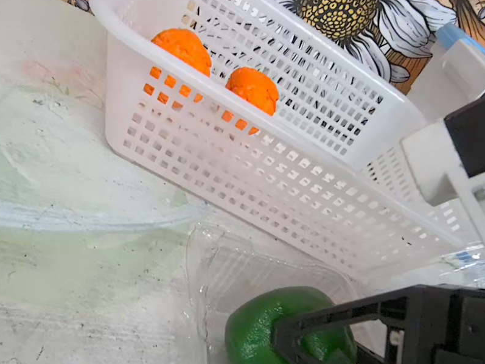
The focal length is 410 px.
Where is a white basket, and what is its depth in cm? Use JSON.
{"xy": [281, 176], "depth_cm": 29.9}
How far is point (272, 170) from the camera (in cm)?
29.6
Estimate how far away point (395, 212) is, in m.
0.295
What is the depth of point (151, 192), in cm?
32.3
